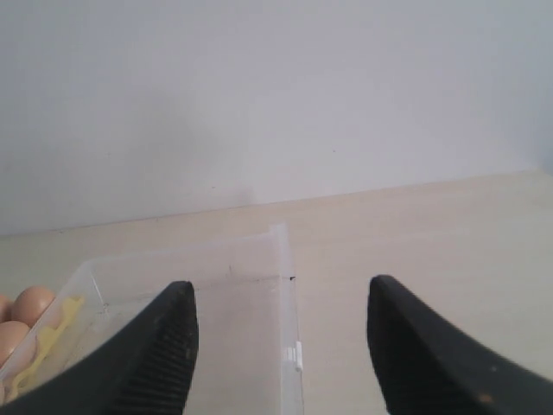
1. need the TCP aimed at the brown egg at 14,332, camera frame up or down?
Down.
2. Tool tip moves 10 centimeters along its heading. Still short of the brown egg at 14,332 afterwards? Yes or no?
Yes.
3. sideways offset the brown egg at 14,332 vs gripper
Left: 23.1 centimeters.
